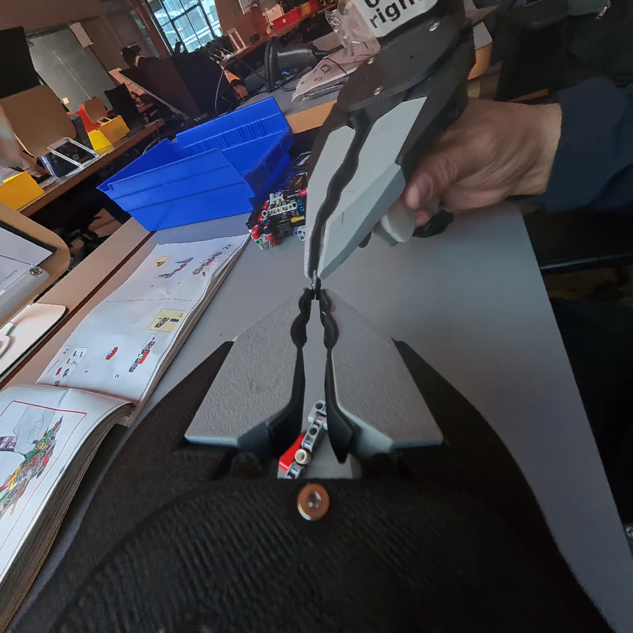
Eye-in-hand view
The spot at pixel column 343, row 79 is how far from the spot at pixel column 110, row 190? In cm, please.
45.6 centimetres
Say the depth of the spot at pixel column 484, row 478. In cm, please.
5.7 centimetres
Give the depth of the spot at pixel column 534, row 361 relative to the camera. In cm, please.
16.1 centimetres
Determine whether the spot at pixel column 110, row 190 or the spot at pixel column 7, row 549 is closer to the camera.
the spot at pixel column 7, row 549
